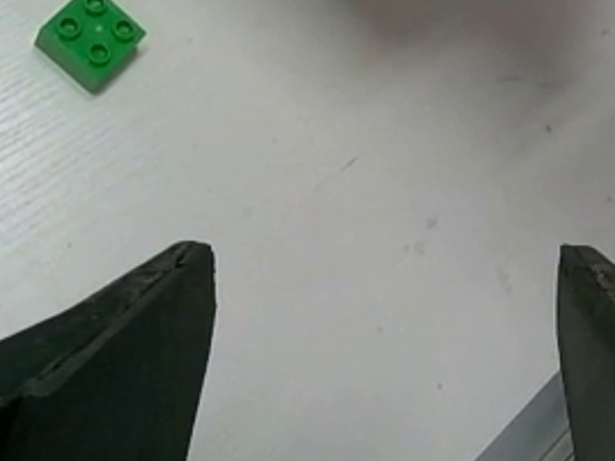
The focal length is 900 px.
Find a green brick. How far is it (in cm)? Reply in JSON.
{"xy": [92, 37], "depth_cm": 38.1}
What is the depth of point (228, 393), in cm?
39.3
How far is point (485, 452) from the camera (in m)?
0.450
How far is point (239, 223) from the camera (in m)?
0.413
